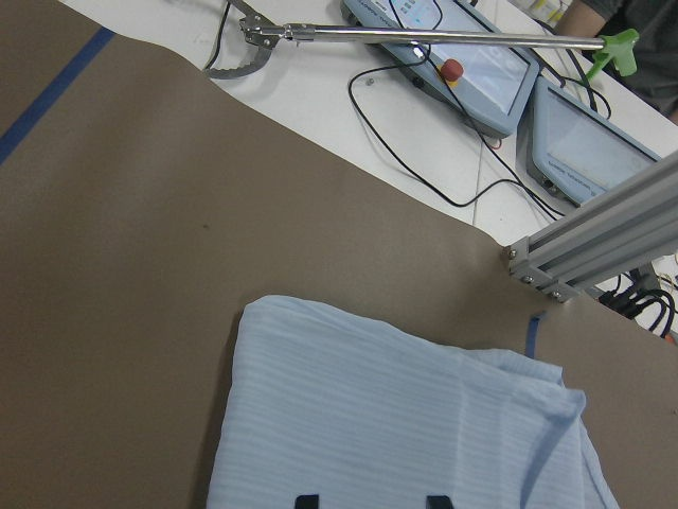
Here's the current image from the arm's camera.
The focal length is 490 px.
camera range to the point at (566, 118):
78.0 cm
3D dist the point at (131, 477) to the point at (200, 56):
42.8 cm
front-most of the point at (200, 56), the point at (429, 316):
the point at (429, 316)
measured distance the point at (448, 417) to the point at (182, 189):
23.9 cm
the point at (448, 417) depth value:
34.5 cm
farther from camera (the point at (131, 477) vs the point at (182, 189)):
the point at (182, 189)
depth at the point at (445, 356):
36.1 cm
